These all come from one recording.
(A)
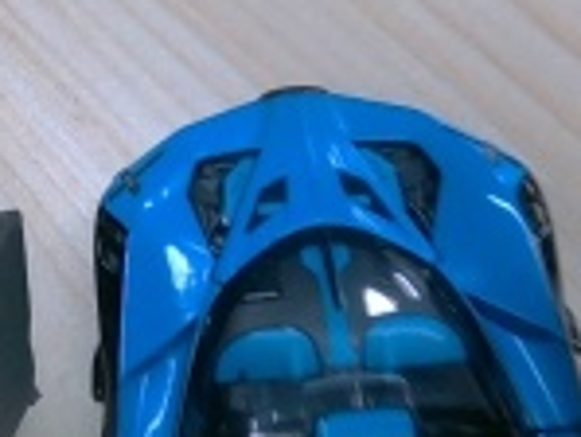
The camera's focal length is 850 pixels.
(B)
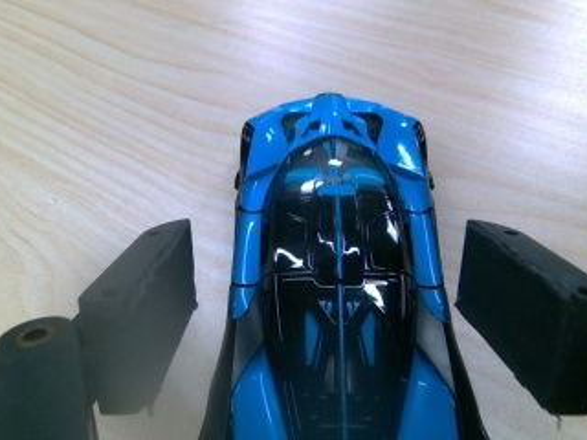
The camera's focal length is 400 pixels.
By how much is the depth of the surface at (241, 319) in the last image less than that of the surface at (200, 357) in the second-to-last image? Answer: 1.0in
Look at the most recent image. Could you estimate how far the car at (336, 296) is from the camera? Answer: 3.4in
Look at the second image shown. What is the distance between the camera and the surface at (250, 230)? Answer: 3.8in
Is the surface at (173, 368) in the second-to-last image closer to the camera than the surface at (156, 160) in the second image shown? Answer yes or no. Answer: Yes
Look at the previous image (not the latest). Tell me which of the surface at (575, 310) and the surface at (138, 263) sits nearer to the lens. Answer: The surface at (138, 263)
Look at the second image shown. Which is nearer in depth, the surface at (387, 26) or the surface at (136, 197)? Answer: The surface at (136, 197)
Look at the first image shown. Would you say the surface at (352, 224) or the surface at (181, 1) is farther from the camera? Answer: The surface at (181, 1)
